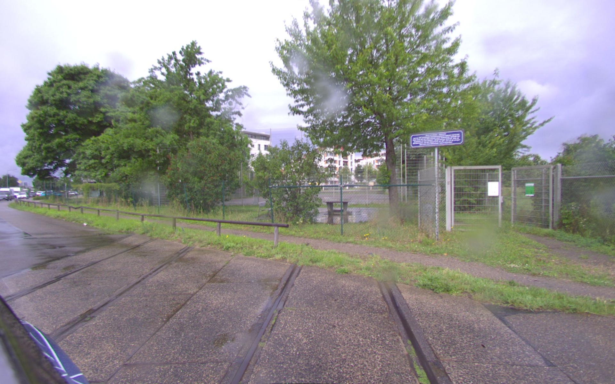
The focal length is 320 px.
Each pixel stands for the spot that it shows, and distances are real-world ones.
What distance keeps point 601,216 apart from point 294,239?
7.87 metres

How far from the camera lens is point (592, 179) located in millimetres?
9127

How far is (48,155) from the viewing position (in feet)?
99.9

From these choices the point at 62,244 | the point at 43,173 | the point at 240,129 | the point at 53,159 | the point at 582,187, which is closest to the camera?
the point at 62,244

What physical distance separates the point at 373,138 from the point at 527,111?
1765 centimetres

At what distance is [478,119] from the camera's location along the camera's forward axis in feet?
32.7

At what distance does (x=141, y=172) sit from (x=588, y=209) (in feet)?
76.8

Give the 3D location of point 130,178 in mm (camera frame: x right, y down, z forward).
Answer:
(-12260, -896, 22732)

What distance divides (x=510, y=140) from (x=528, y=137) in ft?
4.70

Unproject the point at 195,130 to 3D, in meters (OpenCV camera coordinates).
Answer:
(-7.63, -4.18, 22.71)

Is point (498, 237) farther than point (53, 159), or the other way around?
point (53, 159)

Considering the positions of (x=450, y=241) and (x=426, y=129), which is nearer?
(x=450, y=241)

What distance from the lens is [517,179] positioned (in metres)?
11.1

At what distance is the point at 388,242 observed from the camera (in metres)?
8.57

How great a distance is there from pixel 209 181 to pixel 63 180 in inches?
1289

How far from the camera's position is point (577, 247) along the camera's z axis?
797 centimetres

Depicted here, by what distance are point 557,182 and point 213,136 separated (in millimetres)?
17566

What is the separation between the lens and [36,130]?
29168 millimetres

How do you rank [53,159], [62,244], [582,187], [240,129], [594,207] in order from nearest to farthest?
[594,207], [62,244], [582,187], [240,129], [53,159]

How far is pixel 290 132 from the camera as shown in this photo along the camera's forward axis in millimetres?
25452

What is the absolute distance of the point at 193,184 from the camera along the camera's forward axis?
52.8ft

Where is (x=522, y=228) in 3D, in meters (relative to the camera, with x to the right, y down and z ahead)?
(7.40, 1.25, 10.76)
